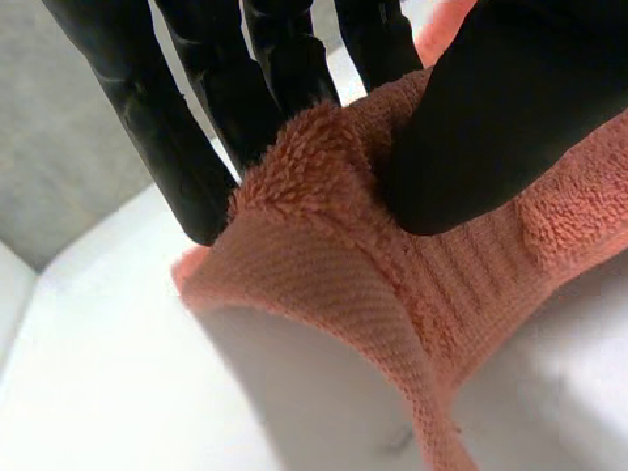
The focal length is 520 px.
The estimated depth of point [135, 338] from the camera is 358 millimetres.
Between the white table located at [88, 441] and the grey wall located at [9, 140], the one closer to the camera is the white table.
When point [22, 66] and point [606, 365] are compared by distance to the camera, the closer is point [606, 365].
The camera is separated from point [174, 470] by 231 millimetres.
